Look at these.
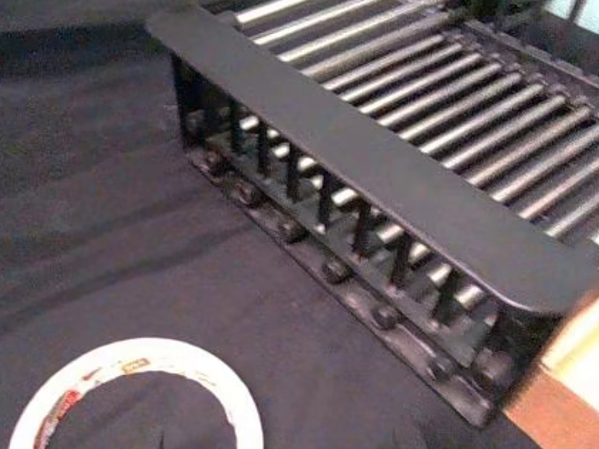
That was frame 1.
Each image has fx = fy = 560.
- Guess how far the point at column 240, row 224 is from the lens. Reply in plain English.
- 11.5 in or so.
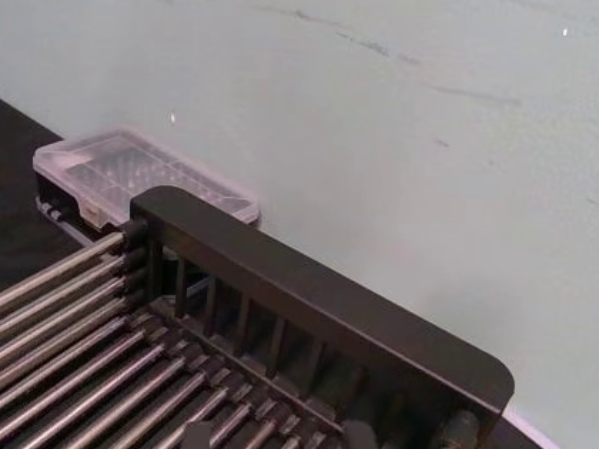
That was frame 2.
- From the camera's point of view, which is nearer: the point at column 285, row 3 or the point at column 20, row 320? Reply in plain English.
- The point at column 20, row 320.
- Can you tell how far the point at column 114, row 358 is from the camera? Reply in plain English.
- That's 12.2 in.
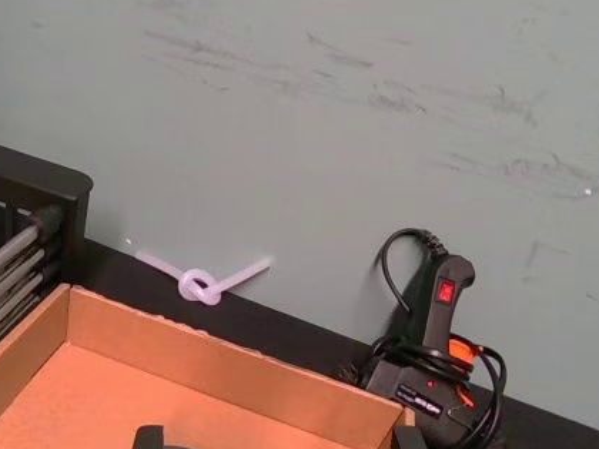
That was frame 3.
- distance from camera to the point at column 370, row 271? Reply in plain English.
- Roughly 14.5 in.
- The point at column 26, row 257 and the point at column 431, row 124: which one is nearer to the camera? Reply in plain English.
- the point at column 26, row 257
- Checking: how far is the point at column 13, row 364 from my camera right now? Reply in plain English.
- I'd estimate 10.1 in.
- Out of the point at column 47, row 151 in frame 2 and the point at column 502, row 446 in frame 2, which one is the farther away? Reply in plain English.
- The farther one is the point at column 47, row 151 in frame 2.
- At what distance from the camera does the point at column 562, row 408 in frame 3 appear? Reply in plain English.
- Looks like 14.8 in.
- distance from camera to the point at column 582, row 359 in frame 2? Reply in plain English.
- Maybe 11.8 in.
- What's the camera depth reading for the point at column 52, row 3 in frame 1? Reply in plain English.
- Approximately 18.7 in.
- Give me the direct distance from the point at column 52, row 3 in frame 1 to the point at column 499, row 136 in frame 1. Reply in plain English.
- My estimate is 14.9 in.
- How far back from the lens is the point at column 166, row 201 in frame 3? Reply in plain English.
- It's about 15.2 in away.
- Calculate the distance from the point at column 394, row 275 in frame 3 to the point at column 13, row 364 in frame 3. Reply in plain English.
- Approximately 9.0 in.
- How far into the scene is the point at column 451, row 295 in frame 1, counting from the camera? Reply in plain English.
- 8.3 in or so.
